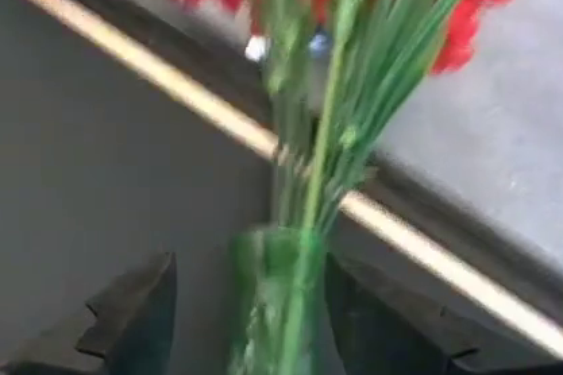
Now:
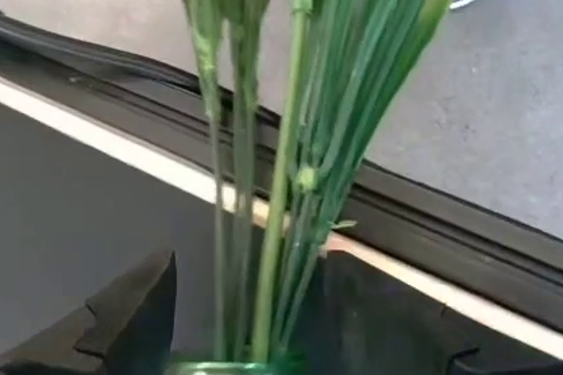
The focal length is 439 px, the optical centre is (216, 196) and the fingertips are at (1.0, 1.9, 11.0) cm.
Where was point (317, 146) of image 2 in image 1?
[358, 116]
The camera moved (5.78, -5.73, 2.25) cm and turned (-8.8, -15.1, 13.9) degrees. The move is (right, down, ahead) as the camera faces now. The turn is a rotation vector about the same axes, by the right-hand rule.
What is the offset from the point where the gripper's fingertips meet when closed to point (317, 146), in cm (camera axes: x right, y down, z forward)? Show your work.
Same point in image 1: (358, 116)
Lens distortion: small
Without the rotation = (358, 116) rotated by (8.8, 15.1, -13.9) degrees = (474, -26)
Disparity in y = -26 − 146 = -172 px
Pixels from centre = -26 − 196 = -222 px
Depth = (focal length × move down − pixels from centre × move ahead) ÷ disparity = (439 × (-5.73) − (-222) × 2.25) ÷ (-172) = (-2515.47 − (-499.5)) ÷ (-172) = -2015.97 ÷ (-172) = 11.7 cm
Right of the camera = (x − centre x) × depth ÷ focal length = (317 − 216) × 11.7 ÷ 439 = 2.7 cm
Down from the camera = (y − centre y) × depth ÷ focal length = (146 − 196) × 11.7 ÷ 439 = -1.3 cm
From the fingertips = (right, down, depth) − fingertips = (2.7, -1.3, 11.7) − (1.0, 1.9, 11.0) = (1.7, -3.2, 0.7) cm
If I closed now, would that point be between the fingertips? no
